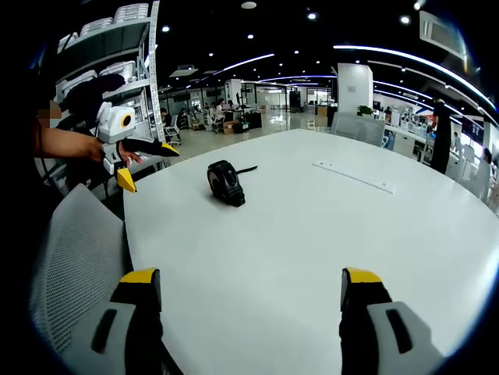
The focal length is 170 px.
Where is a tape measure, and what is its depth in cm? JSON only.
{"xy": [227, 182], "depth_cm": 34.4}
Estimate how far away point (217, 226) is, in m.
0.31
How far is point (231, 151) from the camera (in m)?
0.71
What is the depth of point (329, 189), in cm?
39.4
